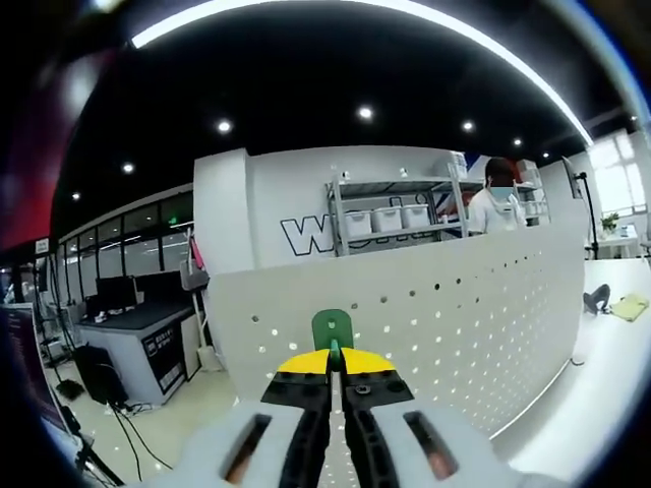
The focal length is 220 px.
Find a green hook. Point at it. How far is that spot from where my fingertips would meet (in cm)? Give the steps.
Where the fingertips would meet: at (326, 332), depth ≈ 12.4 cm
Green hook: at (332, 328), depth ≈ 12.7 cm
Forward = object depth − fingertip depth = 12.7 − 12.4 = 0.3 cm
Right of the fingertips ≈ 0.3 cm
Down from the fingertips ≈ -0.1 cm
Total distance = √(forward² + right² + down²) = √(0.3² + 0.3² + (-0.1)²) = 0.4 cm
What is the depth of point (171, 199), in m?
2.795
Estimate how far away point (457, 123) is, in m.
2.555
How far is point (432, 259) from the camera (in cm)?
17.1
